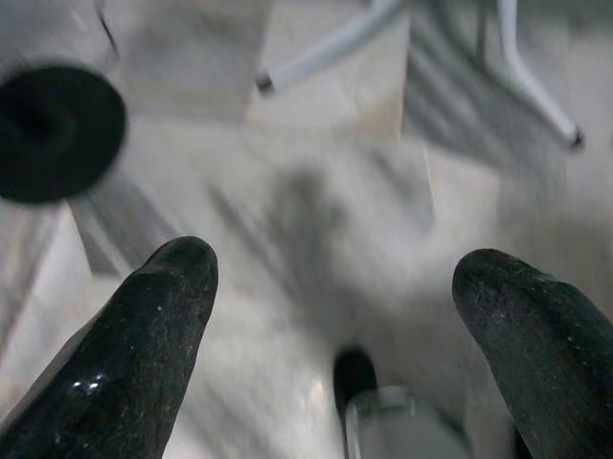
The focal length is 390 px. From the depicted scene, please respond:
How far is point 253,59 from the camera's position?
786 millimetres

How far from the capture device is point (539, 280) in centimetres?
7.6

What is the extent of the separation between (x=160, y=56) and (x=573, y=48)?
34.03 inches

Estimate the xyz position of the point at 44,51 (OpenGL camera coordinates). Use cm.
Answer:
(-58.2, 39.3, -84.4)

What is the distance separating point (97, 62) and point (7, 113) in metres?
0.202

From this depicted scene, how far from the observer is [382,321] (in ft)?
2.145

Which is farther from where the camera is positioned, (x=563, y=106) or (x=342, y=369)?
(x=563, y=106)

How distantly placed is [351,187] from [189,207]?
0.974ft

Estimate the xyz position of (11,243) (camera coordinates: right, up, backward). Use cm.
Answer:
(-53.8, -2.3, -69.4)

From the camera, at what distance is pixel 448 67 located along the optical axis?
0.768 metres

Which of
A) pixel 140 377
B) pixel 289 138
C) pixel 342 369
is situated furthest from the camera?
pixel 289 138

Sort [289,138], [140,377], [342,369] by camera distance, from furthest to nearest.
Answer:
[289,138], [342,369], [140,377]

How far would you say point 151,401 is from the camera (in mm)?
64

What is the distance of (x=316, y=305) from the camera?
2.165 ft

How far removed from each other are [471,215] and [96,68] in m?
0.821

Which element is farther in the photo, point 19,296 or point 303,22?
point 303,22

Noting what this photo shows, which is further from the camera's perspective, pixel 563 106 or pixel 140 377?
pixel 563 106

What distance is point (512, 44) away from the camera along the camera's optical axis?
61.0cm

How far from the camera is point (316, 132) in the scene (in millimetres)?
732

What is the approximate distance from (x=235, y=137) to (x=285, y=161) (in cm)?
11.0

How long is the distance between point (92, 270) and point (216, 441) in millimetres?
358

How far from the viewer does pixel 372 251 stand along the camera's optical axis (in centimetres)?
68.2

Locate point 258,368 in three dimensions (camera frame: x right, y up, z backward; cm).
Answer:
(-8.6, -22.6, -63.5)
